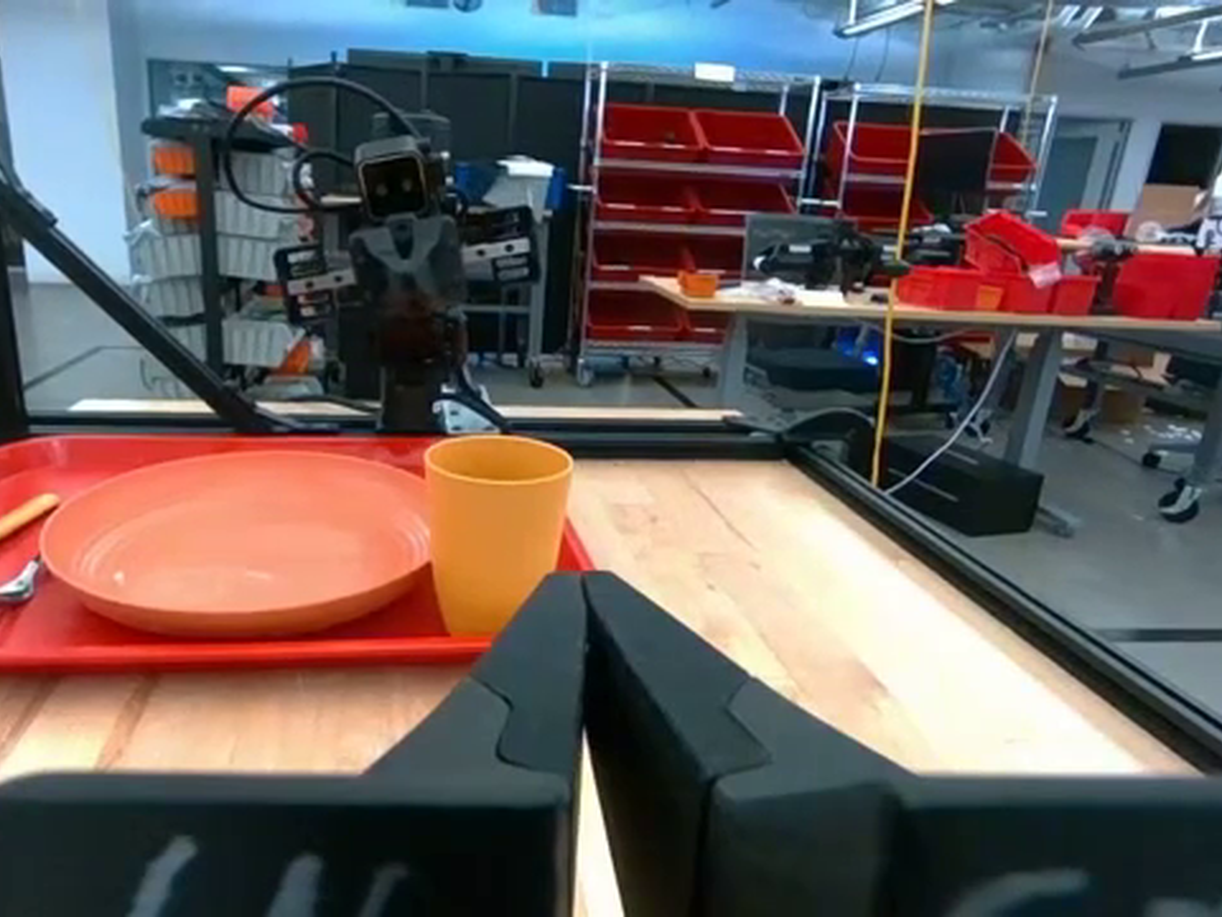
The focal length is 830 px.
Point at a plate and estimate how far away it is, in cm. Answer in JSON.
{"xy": [240, 546], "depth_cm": 52.7}
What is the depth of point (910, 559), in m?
0.586
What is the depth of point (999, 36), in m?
4.596
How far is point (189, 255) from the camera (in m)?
2.485
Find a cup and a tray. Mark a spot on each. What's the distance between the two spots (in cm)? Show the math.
Cup: at (477, 531), depth ≈ 40.8 cm
Tray: at (14, 472), depth ≈ 64.3 cm
Gap in the image plane ≈ 36.9 cm
Depth gap = 64.3 − 40.8 = 23.5 cm
Total distance = √(gap in the image plane² + depth gap²) = √(36.9² + 23.5²) = 43.7 cm
